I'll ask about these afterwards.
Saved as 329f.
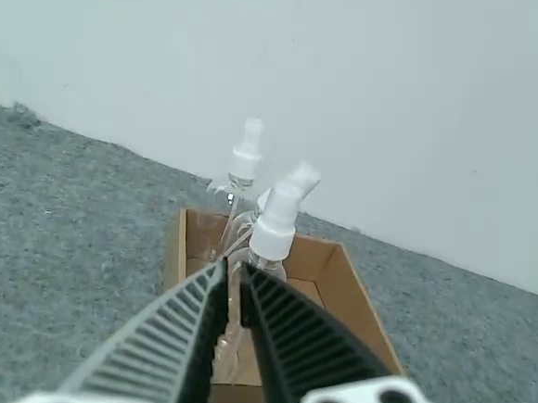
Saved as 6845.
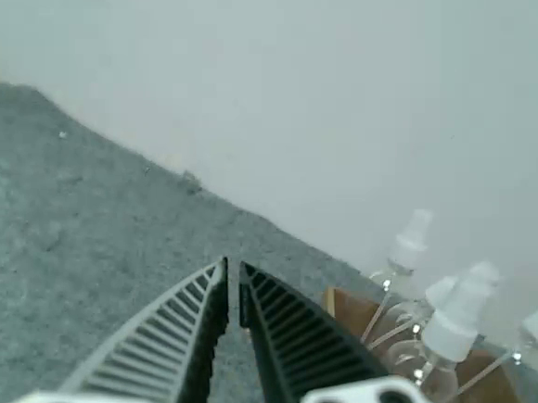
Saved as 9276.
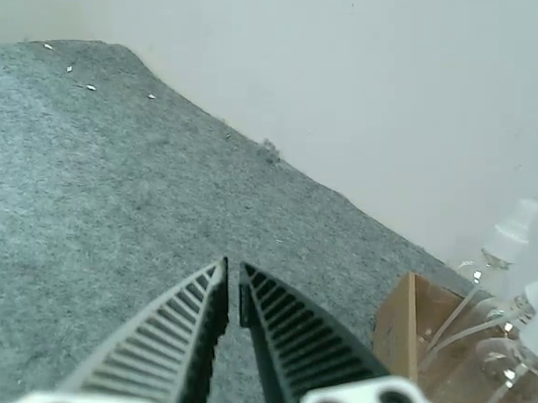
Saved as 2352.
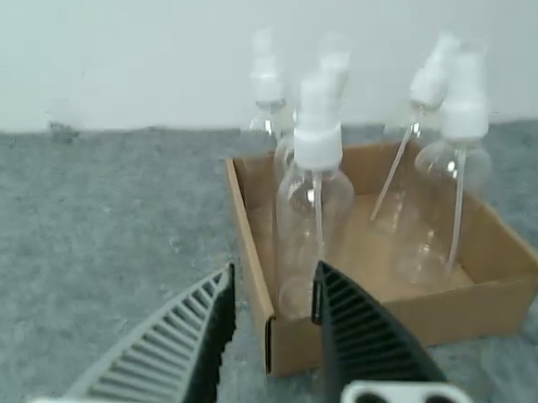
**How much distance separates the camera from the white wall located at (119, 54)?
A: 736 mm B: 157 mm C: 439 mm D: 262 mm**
C: 439 mm

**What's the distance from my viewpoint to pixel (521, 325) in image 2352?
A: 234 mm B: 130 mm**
A: 234 mm

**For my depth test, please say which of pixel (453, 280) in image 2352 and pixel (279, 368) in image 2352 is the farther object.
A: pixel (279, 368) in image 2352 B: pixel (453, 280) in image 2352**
B: pixel (453, 280) in image 2352

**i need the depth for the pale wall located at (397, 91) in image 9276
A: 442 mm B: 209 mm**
A: 442 mm

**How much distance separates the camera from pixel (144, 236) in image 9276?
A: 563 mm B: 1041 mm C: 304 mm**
C: 304 mm

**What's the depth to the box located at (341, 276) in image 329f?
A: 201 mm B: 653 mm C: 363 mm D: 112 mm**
C: 363 mm

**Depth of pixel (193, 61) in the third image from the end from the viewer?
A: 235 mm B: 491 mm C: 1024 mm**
B: 491 mm

